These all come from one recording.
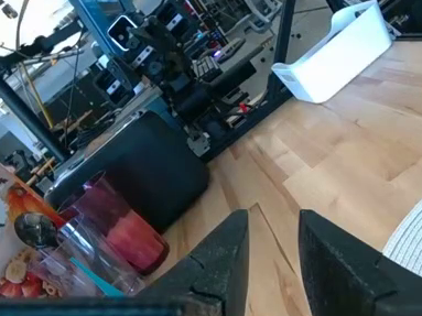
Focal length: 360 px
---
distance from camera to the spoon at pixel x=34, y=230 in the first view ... 51.0 cm
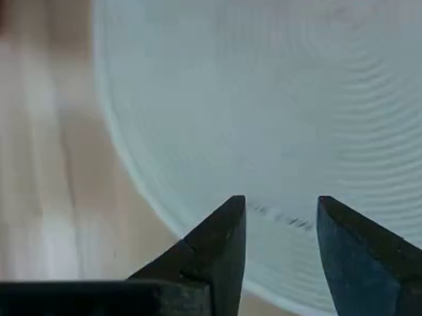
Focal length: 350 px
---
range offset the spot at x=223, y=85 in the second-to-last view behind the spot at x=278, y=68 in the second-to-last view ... 48.6 cm
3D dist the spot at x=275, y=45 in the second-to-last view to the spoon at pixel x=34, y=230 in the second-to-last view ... 56.5 cm
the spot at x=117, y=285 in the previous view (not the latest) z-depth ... 48.6 cm
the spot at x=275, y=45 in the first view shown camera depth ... 75.2 cm
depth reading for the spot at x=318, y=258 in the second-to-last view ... 8.1 cm
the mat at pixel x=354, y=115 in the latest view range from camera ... 19.5 cm
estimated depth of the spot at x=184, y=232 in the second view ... 26.4 cm
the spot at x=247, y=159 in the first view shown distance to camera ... 64.6 cm
